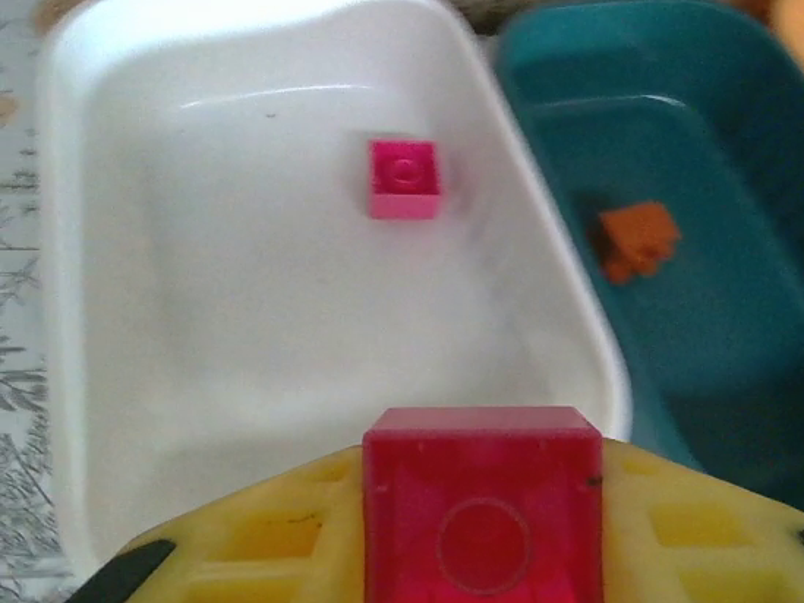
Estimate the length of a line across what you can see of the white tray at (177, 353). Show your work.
Actual size ~ 16.6 cm
Opposite edges: (44, 297), (536, 170)
Apparent size = sqrt((536 - 44)**2 + (297 - 170)**2) = 508 px
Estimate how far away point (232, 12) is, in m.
0.249
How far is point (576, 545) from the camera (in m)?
0.069
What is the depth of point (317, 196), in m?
0.268
